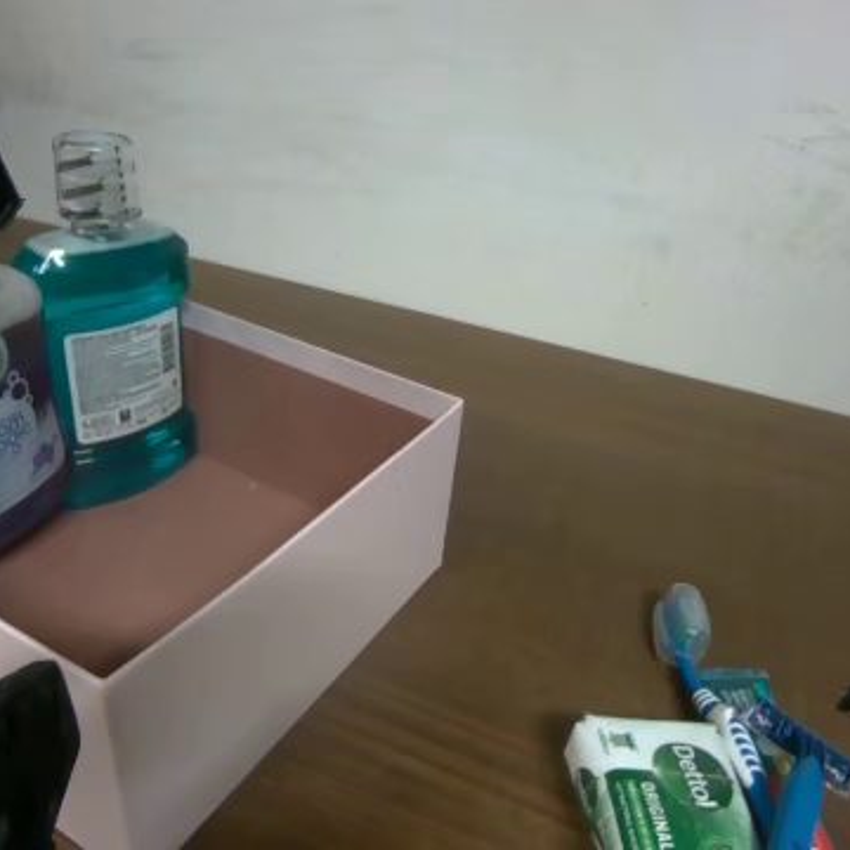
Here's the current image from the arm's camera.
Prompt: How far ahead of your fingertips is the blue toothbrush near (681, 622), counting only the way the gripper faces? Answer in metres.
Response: 0.192 metres.

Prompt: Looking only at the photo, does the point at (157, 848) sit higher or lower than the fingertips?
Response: Lower.

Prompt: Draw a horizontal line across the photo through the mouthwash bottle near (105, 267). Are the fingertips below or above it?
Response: Below.

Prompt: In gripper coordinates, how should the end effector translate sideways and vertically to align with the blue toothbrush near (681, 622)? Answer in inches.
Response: Right by 4.0 inches, then down by 5.7 inches.

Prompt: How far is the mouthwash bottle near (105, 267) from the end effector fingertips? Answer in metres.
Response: 0.290 metres.

